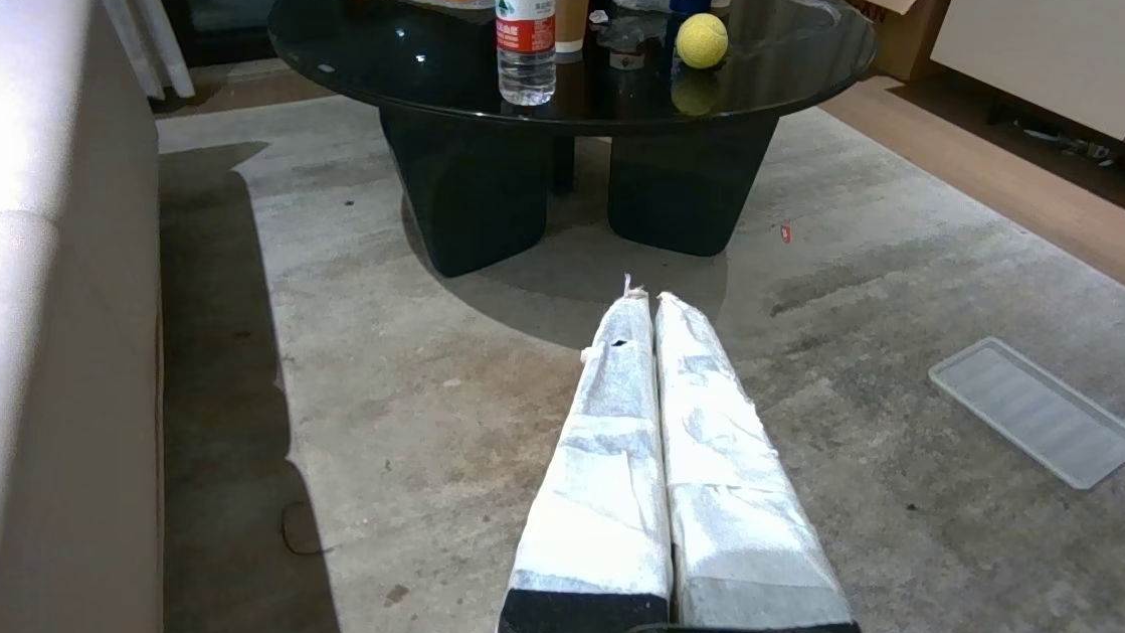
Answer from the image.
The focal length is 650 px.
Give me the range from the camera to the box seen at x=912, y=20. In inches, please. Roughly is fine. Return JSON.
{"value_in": 77}
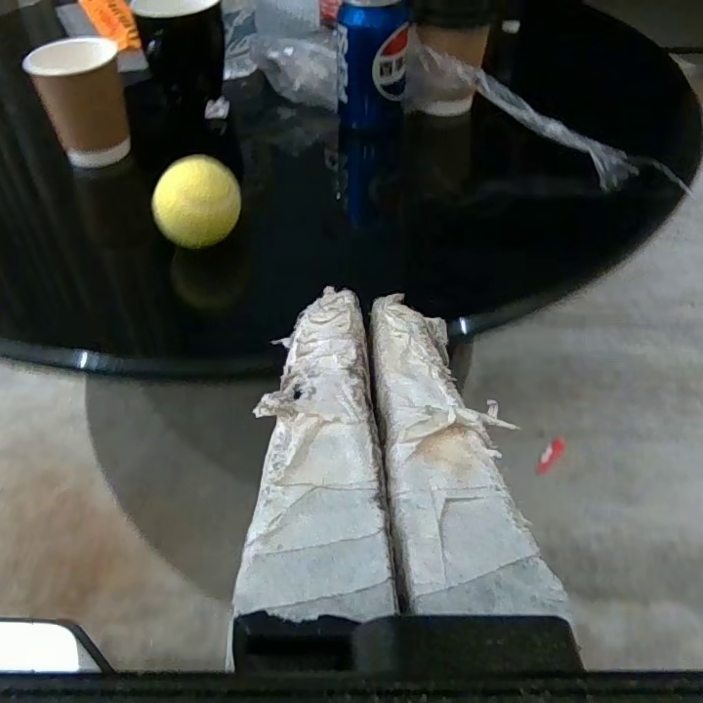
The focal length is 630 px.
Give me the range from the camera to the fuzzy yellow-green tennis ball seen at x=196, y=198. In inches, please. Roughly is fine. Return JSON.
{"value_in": 18}
